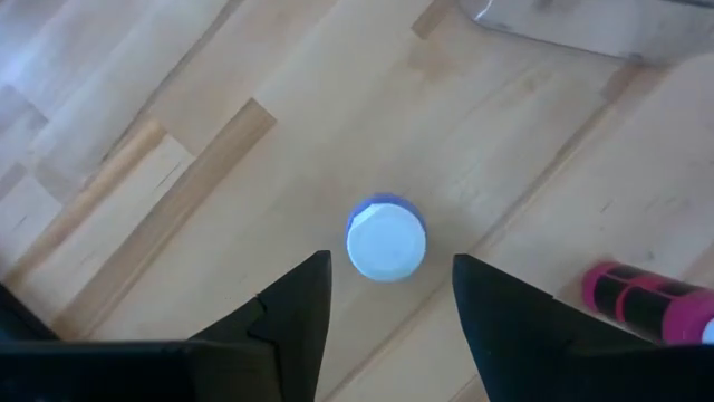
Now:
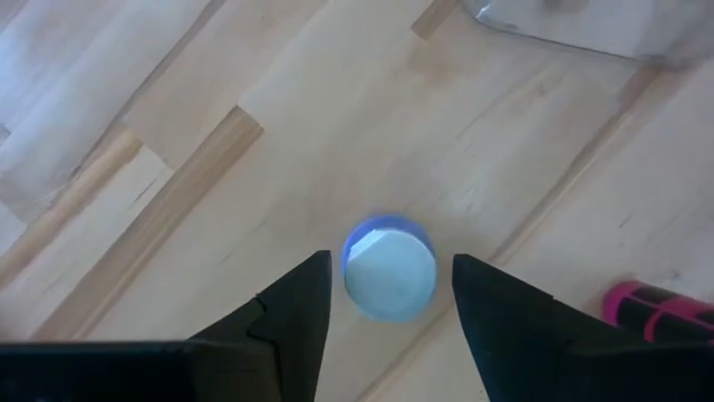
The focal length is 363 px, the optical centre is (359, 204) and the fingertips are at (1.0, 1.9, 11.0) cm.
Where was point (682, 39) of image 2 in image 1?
[659, 39]
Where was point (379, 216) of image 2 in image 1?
[378, 196]
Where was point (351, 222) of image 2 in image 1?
[355, 206]
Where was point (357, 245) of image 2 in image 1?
[357, 217]
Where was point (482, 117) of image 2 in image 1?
[475, 112]
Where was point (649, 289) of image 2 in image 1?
[626, 269]
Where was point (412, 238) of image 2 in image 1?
[405, 212]
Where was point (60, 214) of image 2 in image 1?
[92, 196]
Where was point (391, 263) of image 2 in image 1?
[387, 233]
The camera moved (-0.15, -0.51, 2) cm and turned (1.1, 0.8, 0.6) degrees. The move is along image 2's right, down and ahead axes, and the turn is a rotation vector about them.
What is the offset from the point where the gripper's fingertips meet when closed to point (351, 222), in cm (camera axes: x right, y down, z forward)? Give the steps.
Same point in image 1: (355, 206)
Lens distortion: small
With the camera's turn undone = (355, 206) rotated by (-1.1, -0.8, -0.6) degrees = (350, 213)
Shift in y = 213 - 222 = -9 px, too small to triangulate
Depth by eye ≈ 20.3 cm
Right of the camera = (x - centre x) * depth / focal length = (351 - 359) * 20.3 / 363 = -0.4 cm
Down from the camera = (y - centre y) * depth / focal length = (222 - 204) * 20.3 / 363 = 1.0 cm
From the fingertips = (right, down, depth) - fingertips = (-0.4, 1.0, 20.3) - (1.0, 1.9, 11.0) = (-1.4, -0.9, 9.3) cm
Would the fingertips close on that exact spot? no
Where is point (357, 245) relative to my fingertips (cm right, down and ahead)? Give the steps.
Same point in image 1: (357, 217)
Lens distortion: small
With the camera's turn undone = (357, 217) rotated by (-1.1, -0.8, -0.6) degrees = (352, 224)
Shift in y = 224 - 245 = -21 px
Pixels from centre = 224 - 204 = 20 px
Depth = (focal length * move down - pixels from centre * move ahead) / shift = (363 * (-0.51) - 20 * 2) / (-21) = (-185.13 - 40) / (-21) = -225.13 / (-21) = 10.7 cm
Right of the camera = (x - centre x) * depth / focal length = (357 - 359) * 10.7 / 363 = -0.1 cm
Down from the camera = (y - centre y) * depth / focal length = (245 - 204) * 10.7 / 363 = 1.2 cm
From the fingertips = (right, down, depth) - fingertips = (-0.1, 1.2, 10.7) - (1.0, 1.9, 11.0) = (-1.1, -0.7, -0.3) cm
Would the fingertips close on that exact spot? yes
